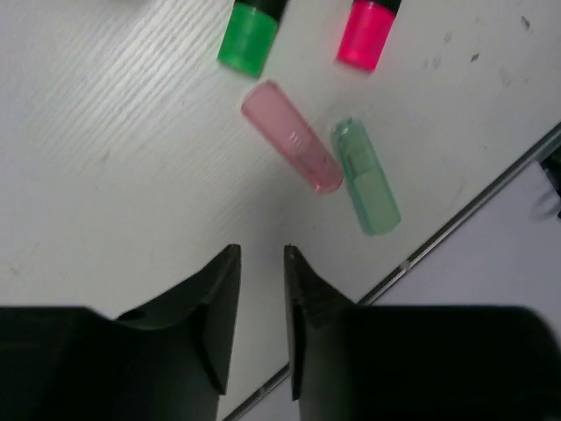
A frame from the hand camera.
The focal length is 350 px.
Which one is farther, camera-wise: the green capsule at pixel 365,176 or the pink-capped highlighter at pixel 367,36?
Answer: the green capsule
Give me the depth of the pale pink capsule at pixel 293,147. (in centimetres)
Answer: around 22.0 cm
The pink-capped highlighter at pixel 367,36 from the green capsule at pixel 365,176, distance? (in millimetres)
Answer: around 86 mm
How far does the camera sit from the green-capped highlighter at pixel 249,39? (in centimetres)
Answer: around 19.4 cm
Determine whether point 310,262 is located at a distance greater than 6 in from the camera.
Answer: yep
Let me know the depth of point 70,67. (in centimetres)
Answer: around 20.0 cm
